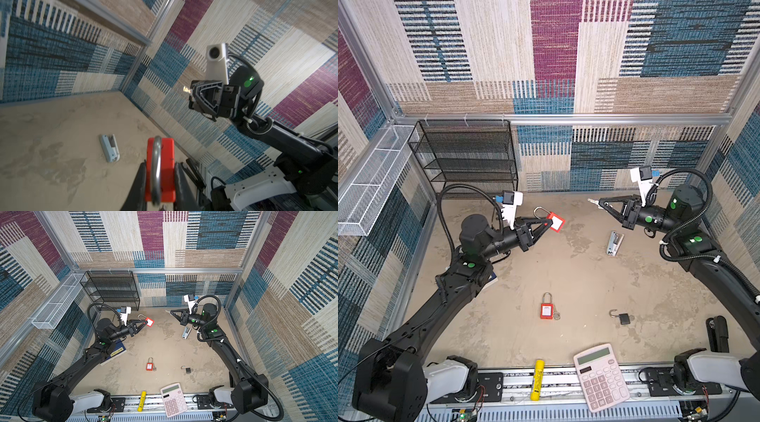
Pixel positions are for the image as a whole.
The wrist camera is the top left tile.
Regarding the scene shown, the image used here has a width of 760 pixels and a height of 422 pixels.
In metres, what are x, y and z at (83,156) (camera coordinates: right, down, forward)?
(-0.260, 0.168, 0.392)

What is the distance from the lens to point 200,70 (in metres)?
0.695

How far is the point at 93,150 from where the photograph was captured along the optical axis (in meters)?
0.424

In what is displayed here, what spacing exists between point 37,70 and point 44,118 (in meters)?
0.159

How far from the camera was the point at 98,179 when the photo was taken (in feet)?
1.209

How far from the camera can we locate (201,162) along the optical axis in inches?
30.93

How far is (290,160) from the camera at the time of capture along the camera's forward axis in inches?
13.86

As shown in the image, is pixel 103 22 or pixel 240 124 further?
pixel 103 22

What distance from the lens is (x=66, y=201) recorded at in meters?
0.292

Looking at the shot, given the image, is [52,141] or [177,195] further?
[52,141]

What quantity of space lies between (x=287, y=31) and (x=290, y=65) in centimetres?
14.8

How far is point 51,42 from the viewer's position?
394mm

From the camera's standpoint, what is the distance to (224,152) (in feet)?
2.369

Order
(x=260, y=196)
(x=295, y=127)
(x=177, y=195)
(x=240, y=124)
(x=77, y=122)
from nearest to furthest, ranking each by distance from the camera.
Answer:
(x=177, y=195)
(x=240, y=124)
(x=260, y=196)
(x=77, y=122)
(x=295, y=127)

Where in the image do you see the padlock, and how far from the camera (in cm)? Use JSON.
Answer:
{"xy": [165, 170], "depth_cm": 8.4}

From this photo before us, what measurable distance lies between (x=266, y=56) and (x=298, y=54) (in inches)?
4.62

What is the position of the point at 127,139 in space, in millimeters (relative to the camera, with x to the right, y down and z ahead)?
(-164, 166, 560)

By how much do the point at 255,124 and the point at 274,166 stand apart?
0.754 ft
